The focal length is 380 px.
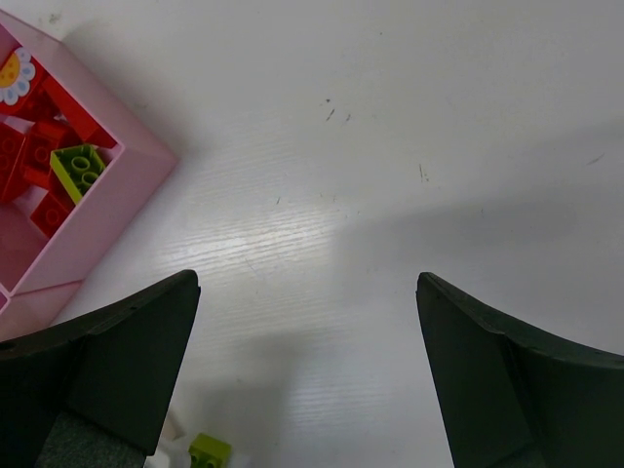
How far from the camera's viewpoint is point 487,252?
28.9 centimetres

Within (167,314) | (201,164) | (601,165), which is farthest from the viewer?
(201,164)

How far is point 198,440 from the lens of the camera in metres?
0.332

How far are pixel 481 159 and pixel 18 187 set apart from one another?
0.397m

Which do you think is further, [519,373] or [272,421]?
[272,421]

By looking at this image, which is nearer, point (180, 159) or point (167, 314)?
point (167, 314)

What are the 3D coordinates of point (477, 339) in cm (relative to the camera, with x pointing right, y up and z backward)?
(3.8, -2.6, -9.2)

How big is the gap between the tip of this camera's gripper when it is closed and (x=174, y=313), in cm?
4.9

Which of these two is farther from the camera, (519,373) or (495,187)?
(495,187)

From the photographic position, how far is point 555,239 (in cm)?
28.0

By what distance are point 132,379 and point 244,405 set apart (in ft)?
0.847

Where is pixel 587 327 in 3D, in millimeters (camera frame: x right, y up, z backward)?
(197, -71, -279)

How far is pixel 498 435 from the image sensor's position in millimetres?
81

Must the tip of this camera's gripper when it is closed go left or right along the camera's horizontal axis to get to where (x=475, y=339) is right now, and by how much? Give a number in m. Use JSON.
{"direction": "right", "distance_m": 0.043}

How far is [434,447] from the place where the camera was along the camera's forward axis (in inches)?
11.95

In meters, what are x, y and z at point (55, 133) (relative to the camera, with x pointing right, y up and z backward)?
(-0.226, 0.083, -0.322)

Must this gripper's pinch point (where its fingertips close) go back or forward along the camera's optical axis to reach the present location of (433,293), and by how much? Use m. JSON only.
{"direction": "back", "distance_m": 0.022}

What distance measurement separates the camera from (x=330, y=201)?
12.16 inches

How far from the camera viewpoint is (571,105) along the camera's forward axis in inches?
10.79

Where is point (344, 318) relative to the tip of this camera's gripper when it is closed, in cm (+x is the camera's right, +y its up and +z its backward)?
(2.5, -5.2, -16.2)

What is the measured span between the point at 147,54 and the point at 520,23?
0.302 meters

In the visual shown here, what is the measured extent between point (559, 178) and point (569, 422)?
26.6 centimetres

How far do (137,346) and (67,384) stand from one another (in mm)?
28

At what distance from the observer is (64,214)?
0.328 metres

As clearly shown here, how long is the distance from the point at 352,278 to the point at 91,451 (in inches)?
9.37

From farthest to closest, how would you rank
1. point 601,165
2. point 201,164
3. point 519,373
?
point 201,164
point 601,165
point 519,373

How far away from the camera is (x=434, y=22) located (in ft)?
0.944
